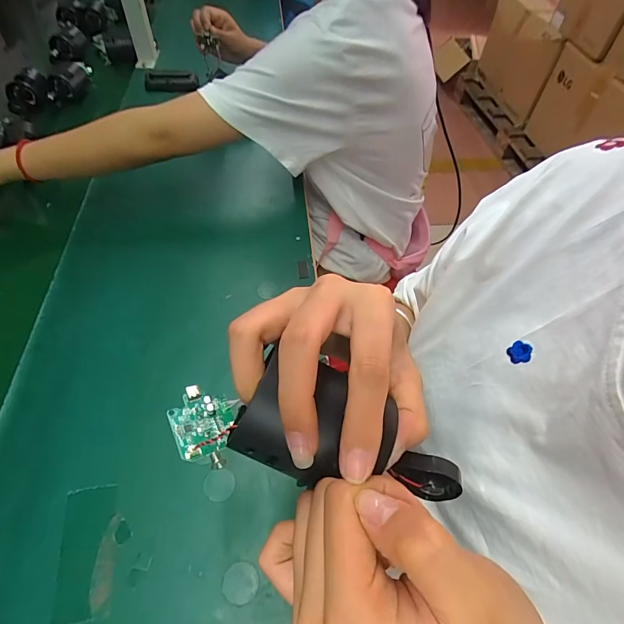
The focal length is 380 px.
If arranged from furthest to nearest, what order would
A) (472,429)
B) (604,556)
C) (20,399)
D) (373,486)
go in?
(20,399) → (472,429) → (604,556) → (373,486)

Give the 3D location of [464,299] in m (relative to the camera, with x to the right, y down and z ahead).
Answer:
(0.109, -0.009, 0.275)

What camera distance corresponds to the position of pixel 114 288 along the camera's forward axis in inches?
20.28

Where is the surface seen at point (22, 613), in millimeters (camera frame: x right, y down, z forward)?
(-233, 243, 310)

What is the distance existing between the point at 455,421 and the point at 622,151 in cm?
18.2

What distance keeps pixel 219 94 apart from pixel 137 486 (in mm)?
477

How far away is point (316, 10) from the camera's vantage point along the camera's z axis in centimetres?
49.6

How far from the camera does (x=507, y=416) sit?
22.5 cm

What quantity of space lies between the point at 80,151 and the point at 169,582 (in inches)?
21.02

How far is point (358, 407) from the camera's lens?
5.75 inches

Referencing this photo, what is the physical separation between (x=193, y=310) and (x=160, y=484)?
0.215m

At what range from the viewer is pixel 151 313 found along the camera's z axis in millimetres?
495

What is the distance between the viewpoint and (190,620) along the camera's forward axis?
310 millimetres

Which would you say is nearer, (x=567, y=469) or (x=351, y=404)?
(x=351, y=404)

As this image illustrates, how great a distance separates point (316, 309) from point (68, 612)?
348 mm

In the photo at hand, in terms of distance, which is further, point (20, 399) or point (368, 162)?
point (368, 162)

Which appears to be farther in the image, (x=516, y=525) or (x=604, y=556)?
(x=516, y=525)

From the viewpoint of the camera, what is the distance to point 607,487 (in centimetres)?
18.0

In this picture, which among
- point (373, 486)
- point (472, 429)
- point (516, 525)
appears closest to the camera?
point (373, 486)

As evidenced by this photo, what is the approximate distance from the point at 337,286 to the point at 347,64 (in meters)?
0.462

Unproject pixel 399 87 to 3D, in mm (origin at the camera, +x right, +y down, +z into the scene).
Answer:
(128, -330, 565)

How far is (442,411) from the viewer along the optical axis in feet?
0.859

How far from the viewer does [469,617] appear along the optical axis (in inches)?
4.51
